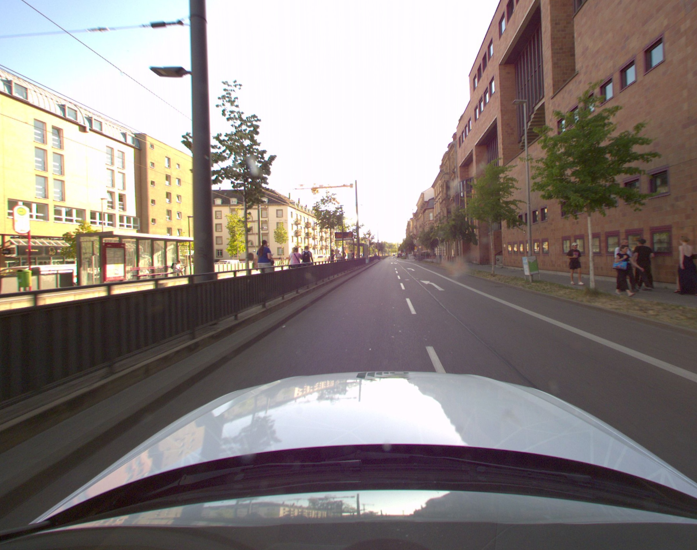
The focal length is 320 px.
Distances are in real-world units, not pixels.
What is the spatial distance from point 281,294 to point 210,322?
3571 mm

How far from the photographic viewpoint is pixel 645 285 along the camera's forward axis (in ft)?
32.2

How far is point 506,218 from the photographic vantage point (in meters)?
18.2

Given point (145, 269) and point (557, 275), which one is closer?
point (557, 275)

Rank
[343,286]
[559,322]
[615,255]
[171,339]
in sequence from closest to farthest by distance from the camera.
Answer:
[171,339], [559,322], [615,255], [343,286]

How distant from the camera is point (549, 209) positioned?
17487mm

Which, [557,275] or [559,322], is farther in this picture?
[557,275]

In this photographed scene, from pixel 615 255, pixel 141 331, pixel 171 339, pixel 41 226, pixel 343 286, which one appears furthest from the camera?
pixel 41 226

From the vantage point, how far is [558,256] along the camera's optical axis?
16768 mm

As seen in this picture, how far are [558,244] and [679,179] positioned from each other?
7.87m

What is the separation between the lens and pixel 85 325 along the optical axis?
346cm

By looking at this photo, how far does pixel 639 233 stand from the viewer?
35.5 ft

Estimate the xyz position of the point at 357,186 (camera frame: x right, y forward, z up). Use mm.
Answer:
(1140, 35367, 9911)

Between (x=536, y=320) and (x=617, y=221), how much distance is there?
8889mm

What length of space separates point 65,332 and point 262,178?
6.36 metres

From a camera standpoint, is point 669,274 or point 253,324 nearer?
point 253,324

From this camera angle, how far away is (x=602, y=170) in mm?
8852

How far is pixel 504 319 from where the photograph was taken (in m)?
7.28

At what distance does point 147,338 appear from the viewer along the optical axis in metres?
4.29

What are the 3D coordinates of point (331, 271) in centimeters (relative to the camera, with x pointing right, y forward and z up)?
(-80, 1708, 22)

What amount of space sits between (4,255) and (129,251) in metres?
22.4

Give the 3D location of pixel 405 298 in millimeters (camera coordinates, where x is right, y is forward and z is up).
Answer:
(2039, 11043, -802)

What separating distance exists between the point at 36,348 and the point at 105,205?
158 ft
